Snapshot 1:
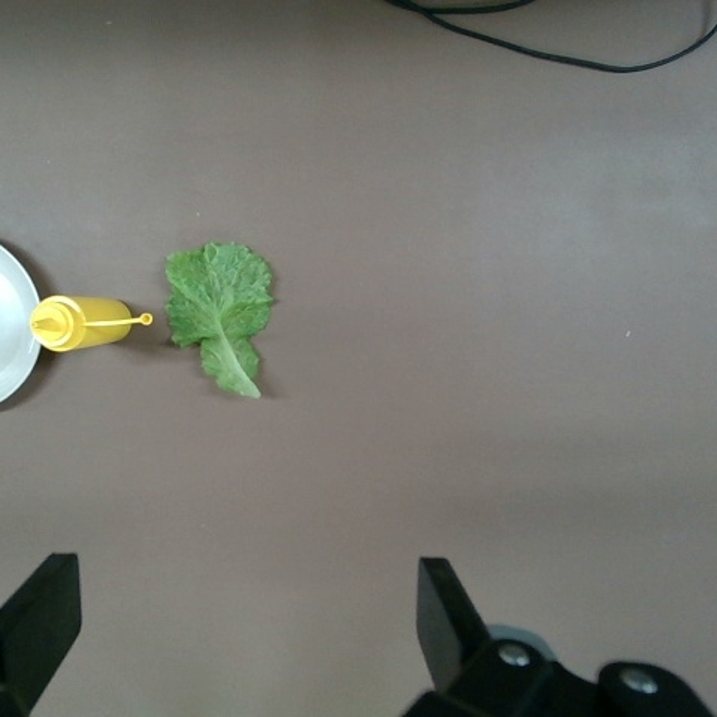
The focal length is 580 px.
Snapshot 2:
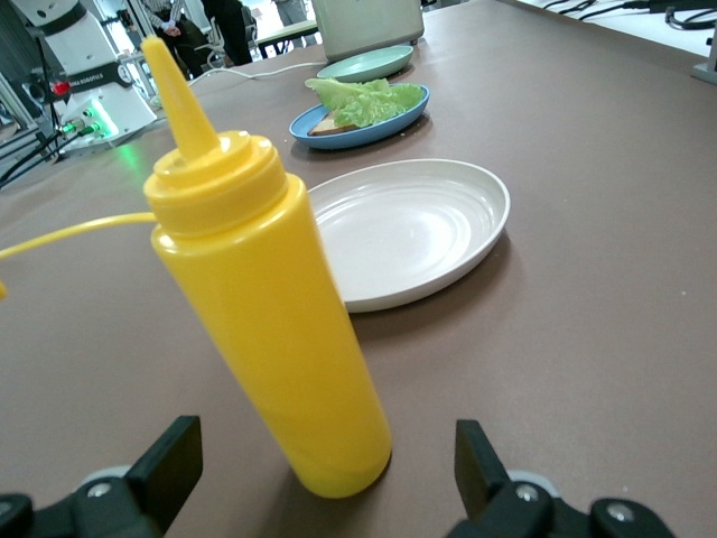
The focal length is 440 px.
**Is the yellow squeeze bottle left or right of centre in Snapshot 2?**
left

